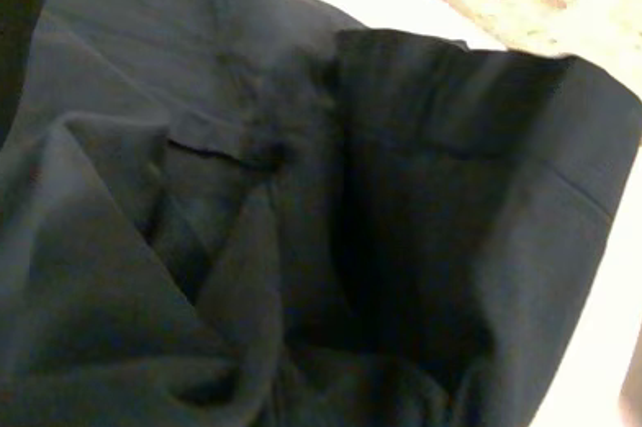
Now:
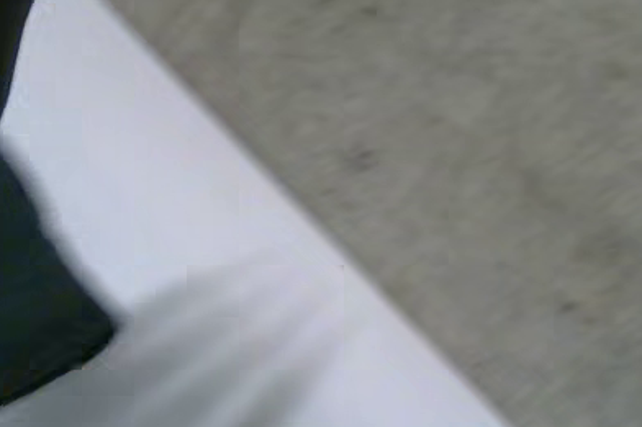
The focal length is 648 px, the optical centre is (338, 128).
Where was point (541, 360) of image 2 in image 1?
out of view
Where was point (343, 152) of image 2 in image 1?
out of view
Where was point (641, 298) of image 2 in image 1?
out of view
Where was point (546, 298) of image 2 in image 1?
out of view
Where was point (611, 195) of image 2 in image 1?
out of view
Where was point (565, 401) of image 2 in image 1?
out of view
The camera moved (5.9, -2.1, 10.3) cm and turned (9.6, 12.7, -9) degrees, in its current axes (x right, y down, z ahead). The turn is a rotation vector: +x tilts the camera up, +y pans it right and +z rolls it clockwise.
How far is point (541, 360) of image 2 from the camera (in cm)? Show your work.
In image 1: out of view, so can't triangulate
Depth ≈ 51.3 cm
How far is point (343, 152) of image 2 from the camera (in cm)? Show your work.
In image 1: out of view, so can't triangulate
Depth ≈ 55.5 cm
